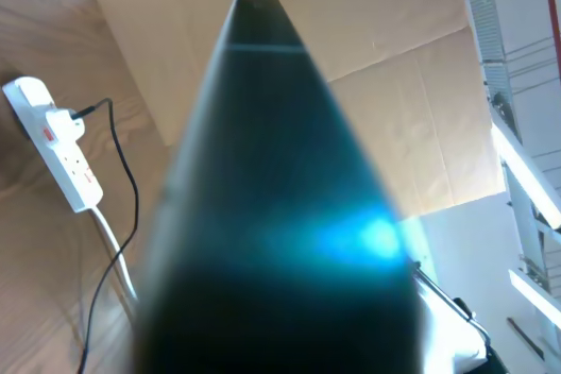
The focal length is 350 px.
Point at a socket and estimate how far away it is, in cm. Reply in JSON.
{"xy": [54, 131], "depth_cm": 46.5}
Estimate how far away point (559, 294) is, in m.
3.166
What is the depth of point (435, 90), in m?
0.787
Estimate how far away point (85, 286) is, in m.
0.493
